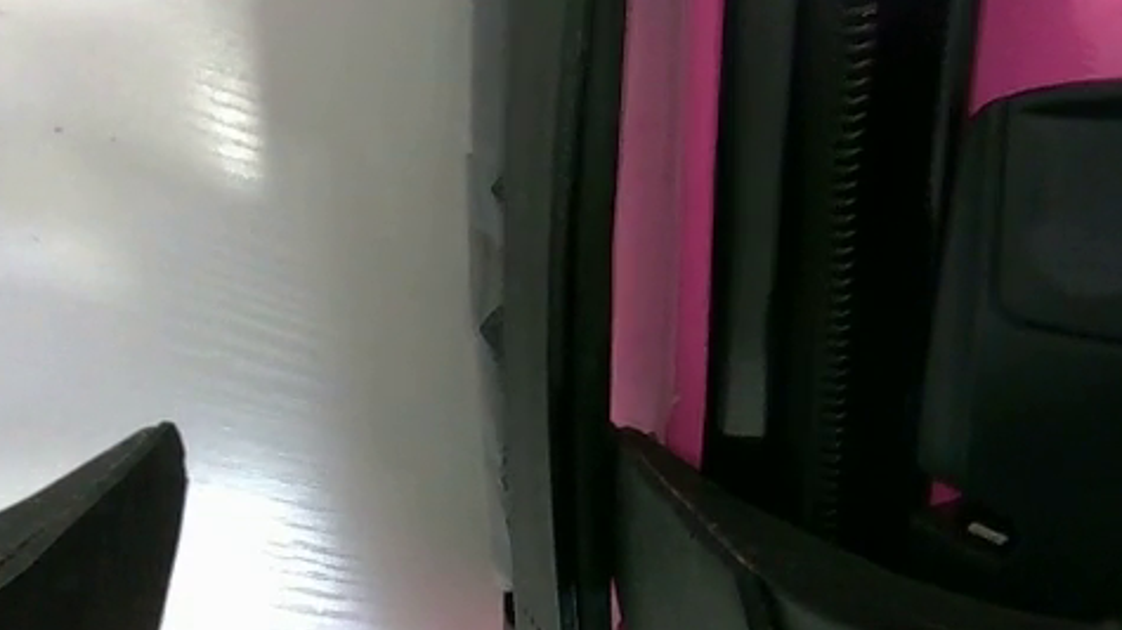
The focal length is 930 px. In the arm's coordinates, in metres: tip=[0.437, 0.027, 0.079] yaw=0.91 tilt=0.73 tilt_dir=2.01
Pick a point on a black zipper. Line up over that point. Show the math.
Black zipper: at (865, 114)
Spot straight below the gripper: (286, 351)
Gap right in the image ≈ 0.038 m
Gap up in the image ≈ 0.052 m
Image right, in the arm's axes = (cos(yaw), sin(yaw)) = (cos(0.91), sin(0.91)) = (0.614, 0.790)
Image up, in the arm's axes = (-sin(yaw), cos(yaw)) = (-0.790, 0.614)
Move = gap right × image right + gap up × image up = 0.038 × (0.614, 0.790) + 0.052 × (-0.790, 0.614) = (-0.018, 0.062) m
Goal = tip + move = (0.437, 0.027) + (-0.018, 0.062) = (0.419, 0.089) m
Length of the move = √((-0.018)² + 0.062²) = 0.065 m
Lined up to begin with (within 0.02 m)? 0.065 ≥ 0.02, so no
